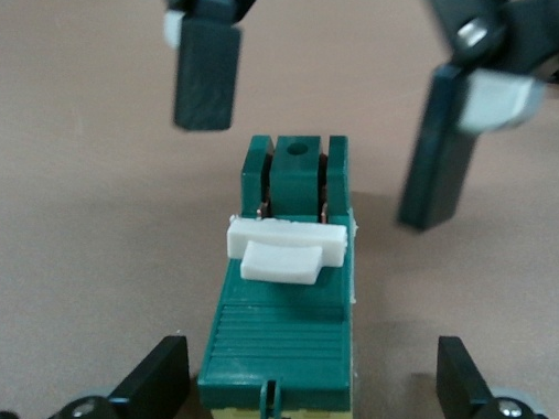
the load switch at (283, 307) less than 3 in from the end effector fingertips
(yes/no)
Yes.

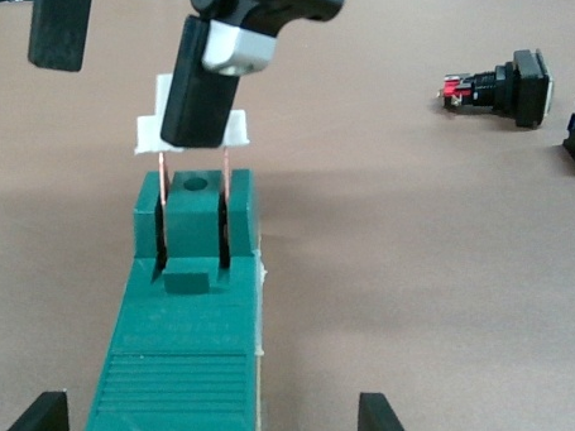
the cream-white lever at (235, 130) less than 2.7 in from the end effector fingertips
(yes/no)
No.

